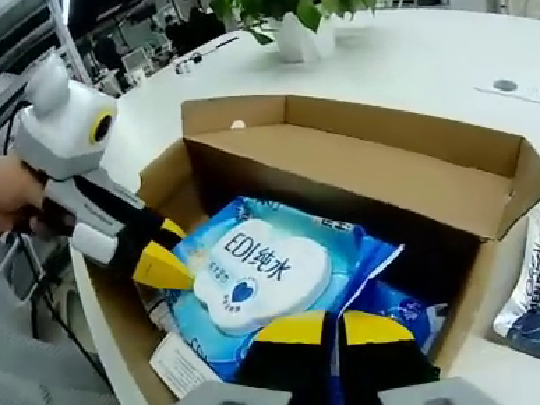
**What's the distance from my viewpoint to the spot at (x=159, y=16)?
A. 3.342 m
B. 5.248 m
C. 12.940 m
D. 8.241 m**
B

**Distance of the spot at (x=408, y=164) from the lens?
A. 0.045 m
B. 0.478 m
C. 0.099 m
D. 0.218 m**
D

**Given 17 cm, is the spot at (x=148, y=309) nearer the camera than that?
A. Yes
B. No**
B

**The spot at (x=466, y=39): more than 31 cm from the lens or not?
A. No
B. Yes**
B

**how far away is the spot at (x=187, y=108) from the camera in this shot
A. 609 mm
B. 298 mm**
B

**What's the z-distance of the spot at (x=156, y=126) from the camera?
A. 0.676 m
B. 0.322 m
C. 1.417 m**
A

